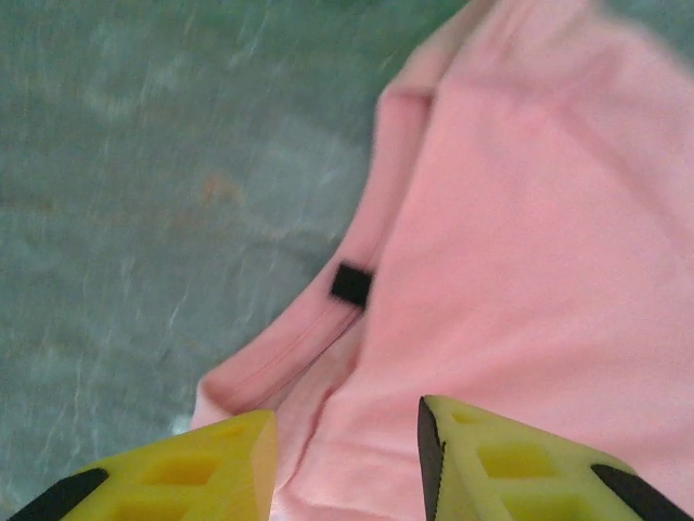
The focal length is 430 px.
Would the black neck tag go between two walls 35 mm apart? Return JSON.
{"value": true}
Quick one: depth of the black neck tag? Use mm. Return JSON.
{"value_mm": 173}
